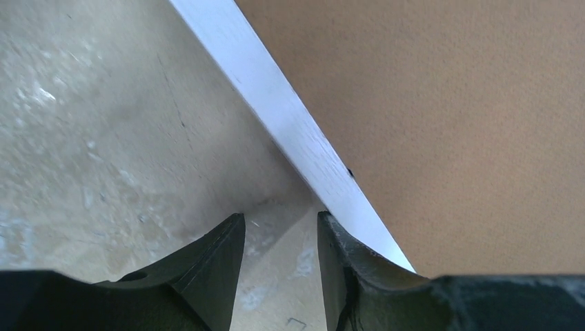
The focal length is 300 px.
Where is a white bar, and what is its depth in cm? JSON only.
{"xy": [214, 17], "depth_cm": 11.8}
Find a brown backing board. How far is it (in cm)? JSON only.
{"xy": [439, 84], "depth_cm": 16.1}
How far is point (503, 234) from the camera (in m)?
0.211
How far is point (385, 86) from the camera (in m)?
0.152
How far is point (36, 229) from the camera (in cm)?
12.6
